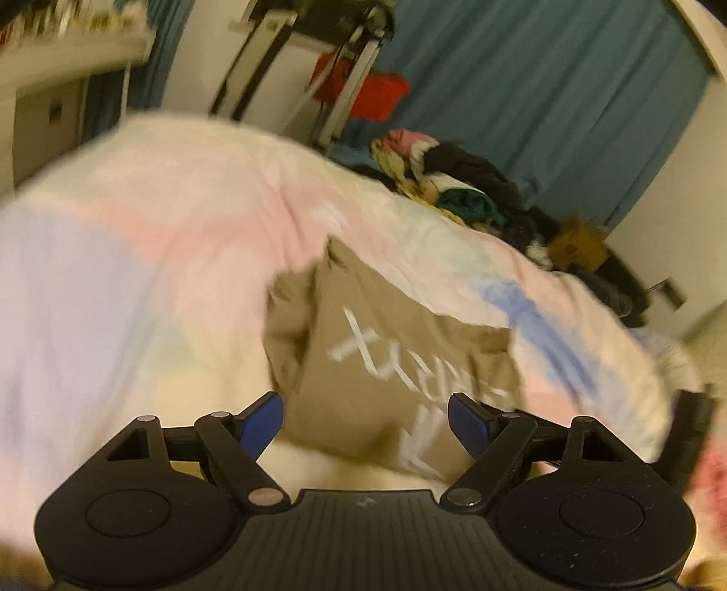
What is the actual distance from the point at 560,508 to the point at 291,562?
0.163ft

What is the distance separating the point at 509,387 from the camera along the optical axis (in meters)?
0.323

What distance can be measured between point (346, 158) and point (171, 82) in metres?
1.053

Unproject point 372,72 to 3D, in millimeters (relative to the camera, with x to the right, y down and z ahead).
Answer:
(22, -862, 978)

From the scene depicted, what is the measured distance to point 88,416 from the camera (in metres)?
0.153

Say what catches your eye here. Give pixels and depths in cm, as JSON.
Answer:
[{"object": "cardboard box", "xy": [577, 243], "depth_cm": 147.8}]

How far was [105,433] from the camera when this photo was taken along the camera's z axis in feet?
0.504

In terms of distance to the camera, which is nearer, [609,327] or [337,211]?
[337,211]

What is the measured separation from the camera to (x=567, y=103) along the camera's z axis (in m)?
1.201

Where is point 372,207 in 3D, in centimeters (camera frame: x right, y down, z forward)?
(1.0, -18.0, 54.8)

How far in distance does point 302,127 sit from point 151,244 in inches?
51.85

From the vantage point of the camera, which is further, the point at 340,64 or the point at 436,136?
the point at 436,136

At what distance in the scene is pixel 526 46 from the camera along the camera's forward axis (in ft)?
3.461

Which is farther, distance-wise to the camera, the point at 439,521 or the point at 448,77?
the point at 448,77

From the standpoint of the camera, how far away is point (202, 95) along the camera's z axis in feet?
4.141

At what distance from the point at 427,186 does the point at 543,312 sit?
29.79 inches

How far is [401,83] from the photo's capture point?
97.7cm

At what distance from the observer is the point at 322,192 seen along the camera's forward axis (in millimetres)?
471
